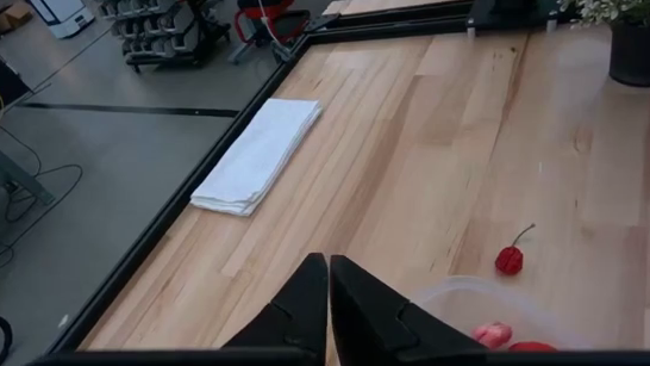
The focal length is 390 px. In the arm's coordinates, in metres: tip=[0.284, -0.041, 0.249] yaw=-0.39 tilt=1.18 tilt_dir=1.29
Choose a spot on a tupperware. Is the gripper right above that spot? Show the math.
Tupperware: pixel (493, 312)
Spot straight below the gripper: below the picture
Offset right in the picture ≈ 0.103 m
Offset up in the picture ≈ 0.115 m
Picture right, in the arm's axes = (cos(yaw), sin(yaw)) = (cos(-0.39), sin(-0.39)) = (0.925, -0.380)
Picture up, in the arm's axes = (-sin(yaw), cos(yaw)) = (0.380, 0.925)
Move = offset right × picture right + offset up × picture up = 0.103 × (0.925, -0.380) + 0.115 × (0.380, 0.925) = (0.139, 0.067) m
Goal = tip + move = (0.284, -0.041) + (0.139, 0.067) = (0.423, 0.026) m
Distance to move = √(0.139² + 0.067²) = 0.154 m
Lined up (within 0.02 m)? 0.154 ≥ 0.02, so no
